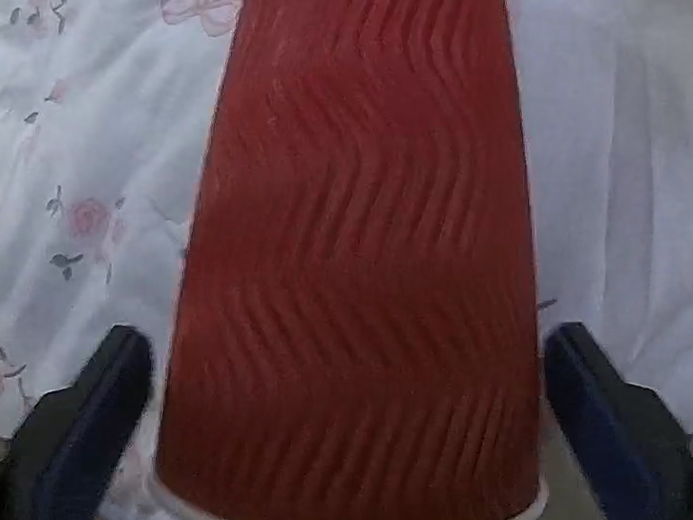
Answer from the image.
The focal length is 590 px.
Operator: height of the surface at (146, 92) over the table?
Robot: It's 0.0cm up.
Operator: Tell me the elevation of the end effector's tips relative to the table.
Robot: The drop is 3.0cm.
